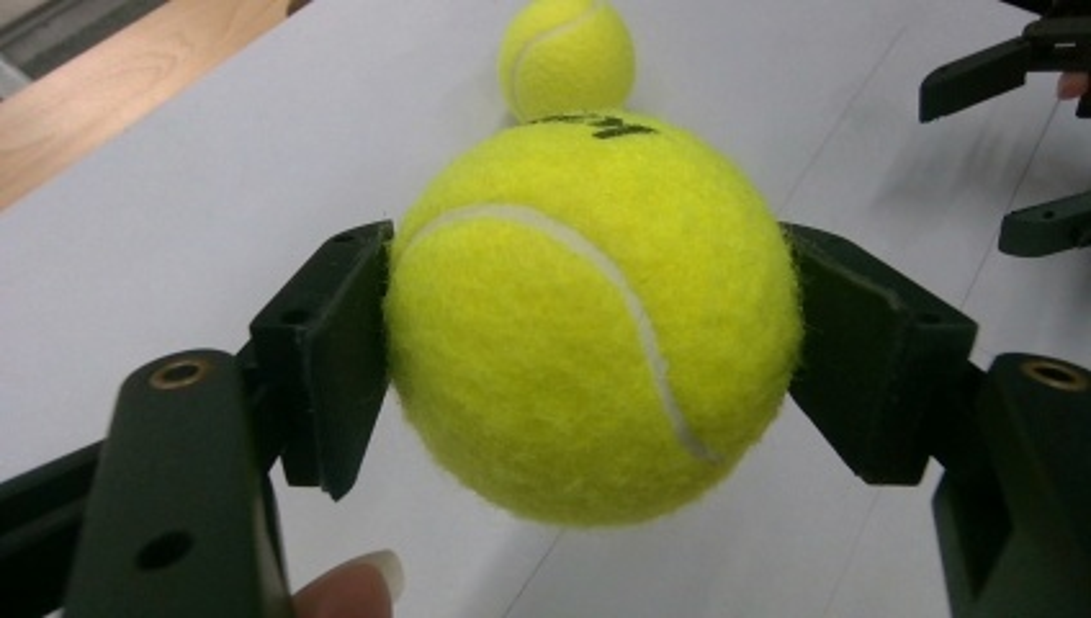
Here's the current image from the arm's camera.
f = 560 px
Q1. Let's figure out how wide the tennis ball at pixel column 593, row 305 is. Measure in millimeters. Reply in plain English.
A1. The physical width of the tennis ball at pixel column 593, row 305 comes out to 67 mm.

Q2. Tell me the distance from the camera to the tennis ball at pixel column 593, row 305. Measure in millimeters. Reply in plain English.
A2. The picture puts the tennis ball at pixel column 593, row 305 at a depth of 77 mm.

